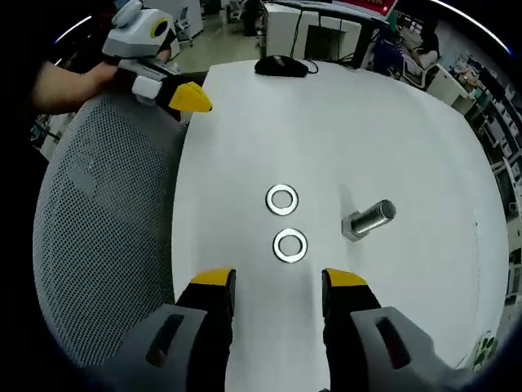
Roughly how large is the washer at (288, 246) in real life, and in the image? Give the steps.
Physical size ≈ 3.5 cm
Endpoints: (273, 246), (307, 246)
Size in the image = 307 - 273 = 34 px
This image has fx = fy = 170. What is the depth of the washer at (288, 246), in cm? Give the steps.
Depth = focal length × physical size / size in the image = 170 × 3.5 / 34 = 17.5 cm
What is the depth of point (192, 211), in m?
0.19
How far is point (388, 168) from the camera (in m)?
0.22
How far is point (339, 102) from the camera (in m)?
0.27
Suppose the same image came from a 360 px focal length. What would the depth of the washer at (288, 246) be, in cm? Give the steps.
Depth = focal length × physical size / size in the image = 360 × 3.5 / 34 = 37.1 cm
